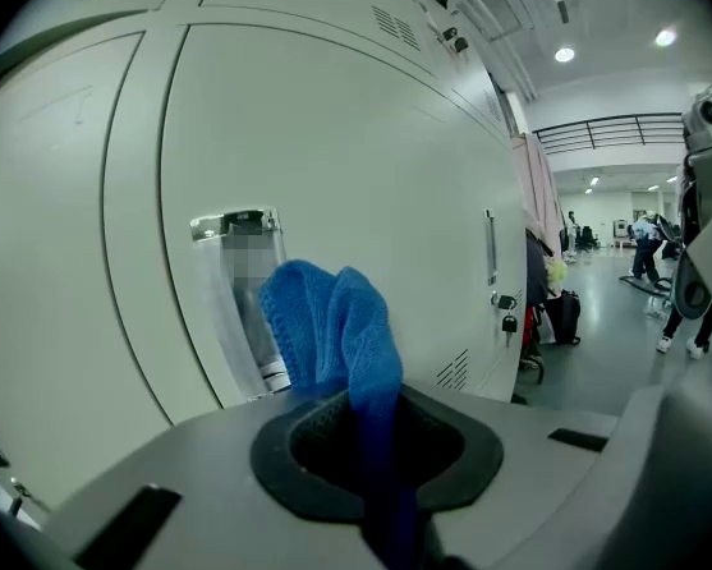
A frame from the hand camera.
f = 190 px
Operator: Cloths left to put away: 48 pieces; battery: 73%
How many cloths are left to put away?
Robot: 48 pieces
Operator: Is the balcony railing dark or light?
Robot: It is dark
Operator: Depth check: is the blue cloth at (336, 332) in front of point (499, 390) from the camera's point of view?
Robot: Yes.
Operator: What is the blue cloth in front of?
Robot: The blue cloth is in front of a pale metal locker door.
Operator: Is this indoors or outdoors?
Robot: Indoors
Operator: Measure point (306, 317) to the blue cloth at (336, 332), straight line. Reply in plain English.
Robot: The Euclidean distance from point (306, 317) to the blue cloth at (336, 332) measures 0.018 metres.
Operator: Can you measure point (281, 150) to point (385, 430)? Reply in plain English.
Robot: As the crow flies, point (281, 150) to point (385, 430) is 0.155 metres.
